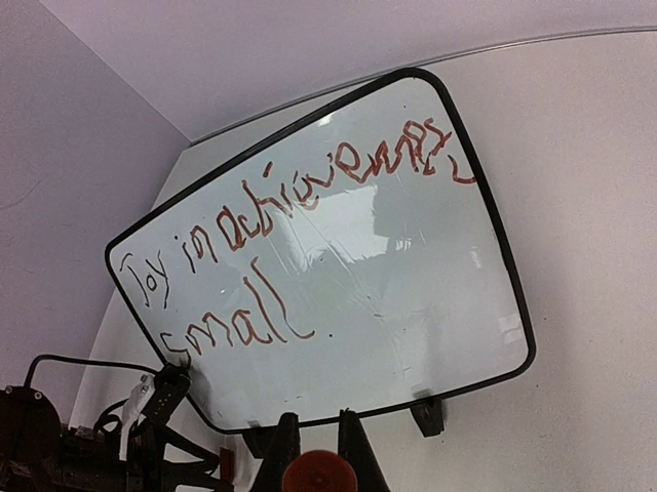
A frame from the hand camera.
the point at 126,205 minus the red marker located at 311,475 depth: 64.9 centimeters.
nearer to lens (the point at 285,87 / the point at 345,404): The point at 345,404.
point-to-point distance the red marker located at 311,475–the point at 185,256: 20.7 centimeters.
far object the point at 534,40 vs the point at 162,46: The point at 162,46.
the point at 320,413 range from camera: 26.2 centimeters.
